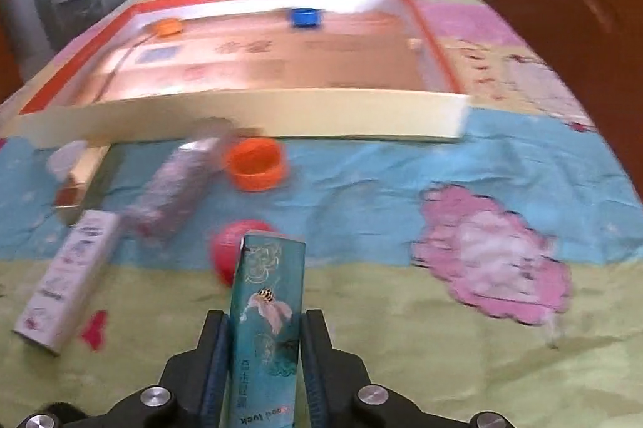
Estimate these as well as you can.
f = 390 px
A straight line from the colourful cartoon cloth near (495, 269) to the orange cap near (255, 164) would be thirteen centimetres long.
